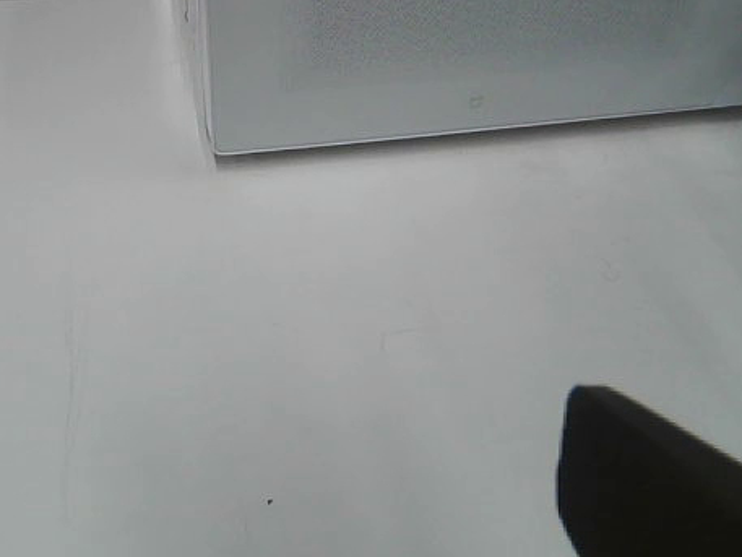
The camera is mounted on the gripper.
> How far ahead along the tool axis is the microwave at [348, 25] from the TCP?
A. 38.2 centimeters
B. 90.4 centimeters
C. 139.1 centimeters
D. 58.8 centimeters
A.
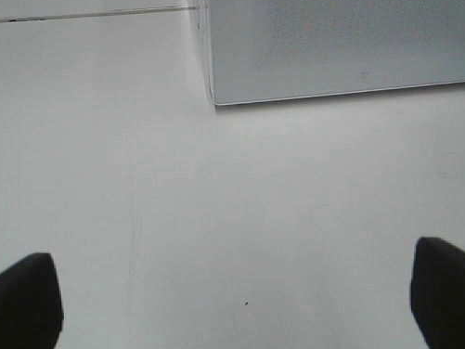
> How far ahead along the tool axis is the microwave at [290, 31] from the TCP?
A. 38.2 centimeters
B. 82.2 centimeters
A.
